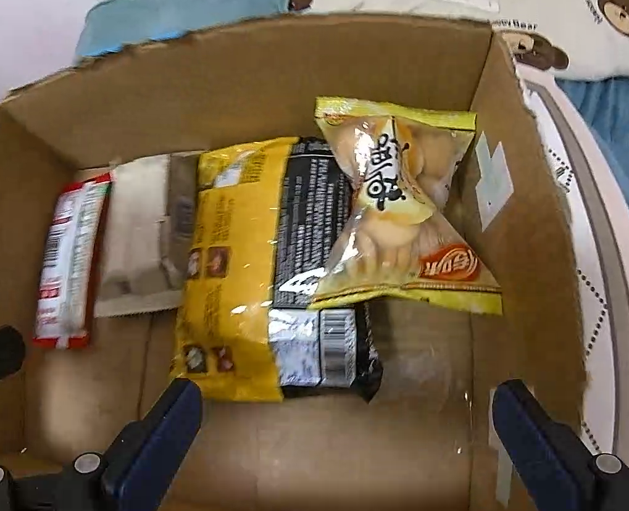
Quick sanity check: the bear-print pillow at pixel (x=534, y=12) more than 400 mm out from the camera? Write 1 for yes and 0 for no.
1
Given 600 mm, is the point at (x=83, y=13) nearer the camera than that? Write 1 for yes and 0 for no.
0
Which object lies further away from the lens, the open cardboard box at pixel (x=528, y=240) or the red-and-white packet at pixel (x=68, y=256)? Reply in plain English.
That would be the red-and-white packet.
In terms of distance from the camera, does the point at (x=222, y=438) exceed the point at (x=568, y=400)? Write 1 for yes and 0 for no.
1
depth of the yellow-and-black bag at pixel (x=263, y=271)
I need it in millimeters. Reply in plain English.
It's roughly 178 mm from the lens.
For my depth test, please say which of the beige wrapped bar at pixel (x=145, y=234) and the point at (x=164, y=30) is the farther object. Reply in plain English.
I'd go with the point at (x=164, y=30).
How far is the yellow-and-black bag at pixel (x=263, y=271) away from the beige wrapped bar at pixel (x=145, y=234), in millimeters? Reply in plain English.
approx 80 mm
